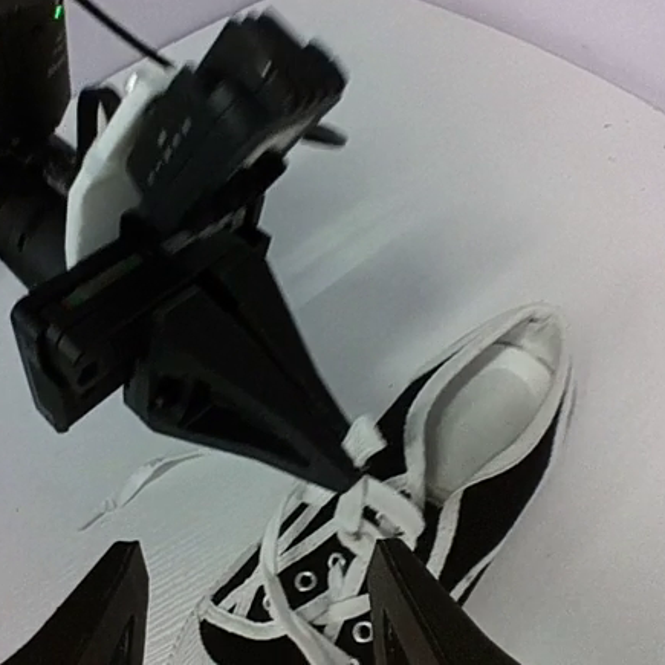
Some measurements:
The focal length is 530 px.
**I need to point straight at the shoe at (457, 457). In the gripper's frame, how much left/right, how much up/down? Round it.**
right 9 cm, down 7 cm

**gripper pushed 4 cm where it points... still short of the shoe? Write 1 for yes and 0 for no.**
1

